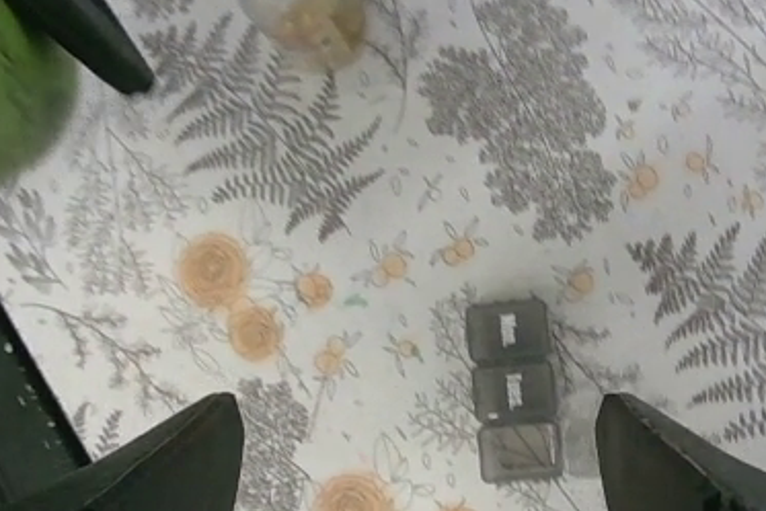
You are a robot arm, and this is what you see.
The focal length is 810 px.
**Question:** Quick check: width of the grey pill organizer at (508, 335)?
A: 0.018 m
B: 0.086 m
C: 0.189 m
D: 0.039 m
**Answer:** D: 0.039 m

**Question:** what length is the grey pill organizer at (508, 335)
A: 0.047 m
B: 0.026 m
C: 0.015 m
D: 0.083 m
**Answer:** D: 0.083 m

